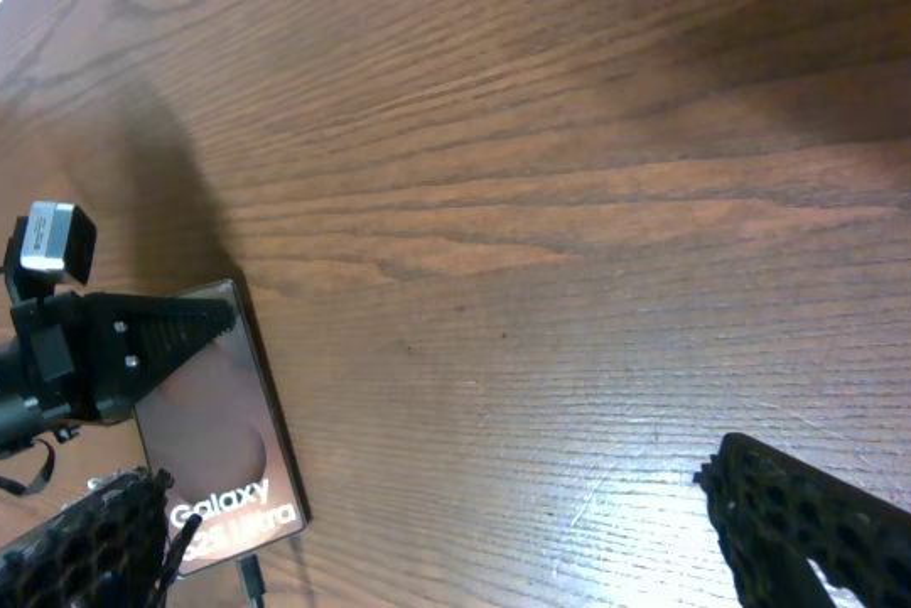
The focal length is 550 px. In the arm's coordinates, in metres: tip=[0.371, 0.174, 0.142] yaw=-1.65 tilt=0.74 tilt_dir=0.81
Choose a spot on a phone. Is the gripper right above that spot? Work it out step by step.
Phone: at (210, 416)
Where the gripper would land: (634, 395)
Offset right in the picture ≈ -0.248 m
Offset up in the picture ≈ -0.036 m
Picture right, in the arm's axes = (cos(yaw), sin(yaw)) = (cos(-1.65), sin(-1.65)) = (-0.079, -0.997)
Picture up, in the arm's axes = (-sin(yaw), cos(yaw)) = (0.997, -0.079)
Move = offset right × picture right + offset up × picture up = -0.248 × (-0.079, -0.997) + (-0.036) × (0.997, -0.079) = (-0.016, 0.250) m
Target = tip + move = (0.371, 0.174) + (-0.016, 0.250) = (0.355, 0.424) m
Length of the move = √((-0.016)² + 0.250²) = 0.251 m
Lined up (within 0.02 m)? 0.251 ≥ 0.02, so no
